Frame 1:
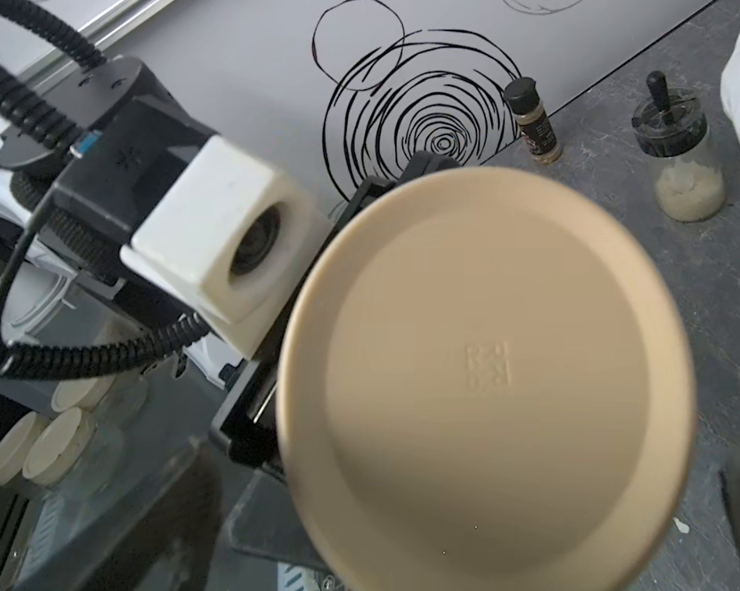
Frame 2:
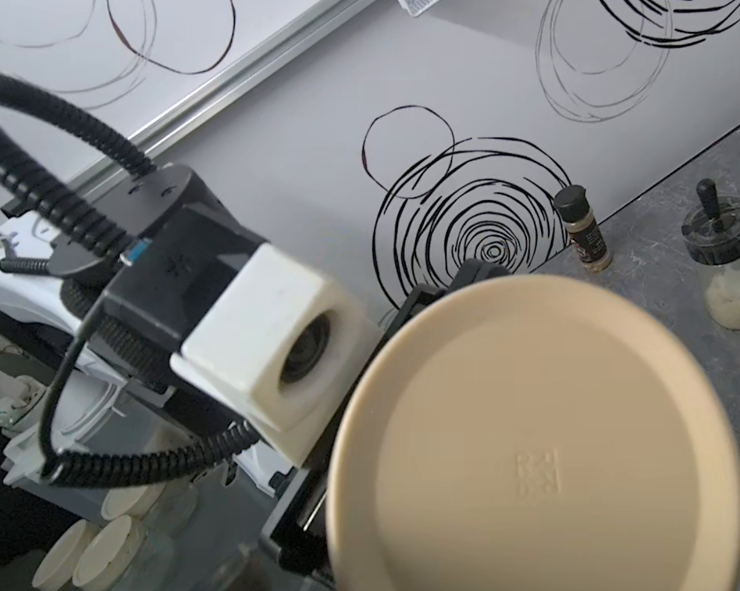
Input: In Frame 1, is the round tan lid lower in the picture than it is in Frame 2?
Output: no
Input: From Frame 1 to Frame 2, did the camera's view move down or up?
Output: up
